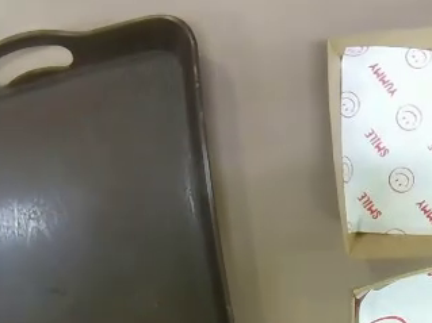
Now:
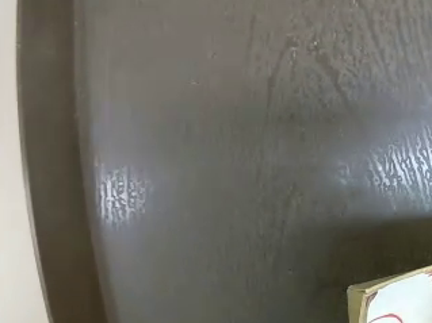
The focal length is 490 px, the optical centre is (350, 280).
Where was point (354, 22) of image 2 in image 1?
[57, 208]
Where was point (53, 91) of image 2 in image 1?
out of view
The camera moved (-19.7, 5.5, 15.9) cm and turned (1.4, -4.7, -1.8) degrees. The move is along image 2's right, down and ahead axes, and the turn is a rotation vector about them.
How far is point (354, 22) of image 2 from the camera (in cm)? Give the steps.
Match in image 1: (57, 208)
Lens distortion: too large to triangulate
Estimated depth ≈ 18.8 cm
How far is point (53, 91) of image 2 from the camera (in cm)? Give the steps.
Match in image 1: out of view, so can't triangulate
Estimated depth ≈ 19.3 cm
